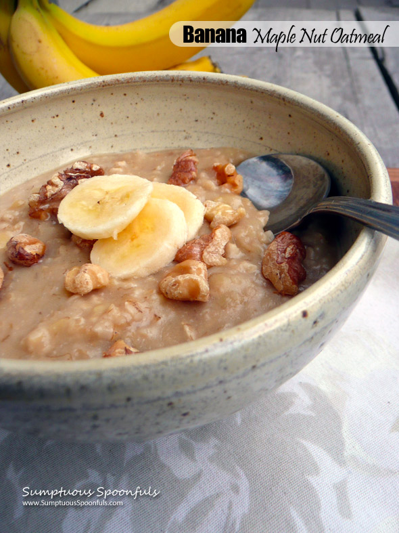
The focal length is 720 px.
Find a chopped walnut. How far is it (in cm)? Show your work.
Pixel: (60, 189)
Opposite edges: (29, 214), (93, 163)
Size in pixels = √((93 - 29)² + (214 - 163)²) = 82 px
Real size ≈ 3.2 cm
Depth = focal length × real size / size in pixels = 720 × 3.2 / 82 = 28.1 cm
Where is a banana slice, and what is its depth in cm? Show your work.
Pixel: (144, 242)
Opposite edges: (103, 267), (183, 215)
Size in pixels = √((183 - 103)² + (267 - 215)²) = 95 px
Real size ≈ 3.4 cm
Depth = focal length × real size / size in pixels = 720 × 3.4 / 95 = 25.8 cm
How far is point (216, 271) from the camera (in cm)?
25.0
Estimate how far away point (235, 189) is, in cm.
28.7
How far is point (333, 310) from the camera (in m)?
0.205
